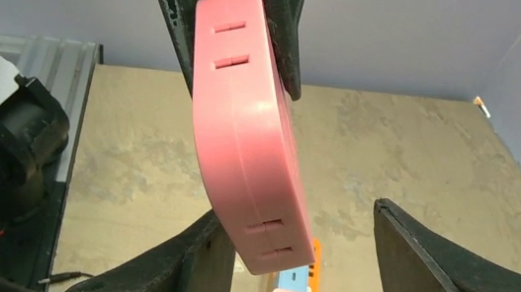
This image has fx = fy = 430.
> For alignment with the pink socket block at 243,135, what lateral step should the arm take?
1.1 cm to the left
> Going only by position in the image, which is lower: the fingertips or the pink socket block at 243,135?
the fingertips
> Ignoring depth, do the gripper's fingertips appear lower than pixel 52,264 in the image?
no
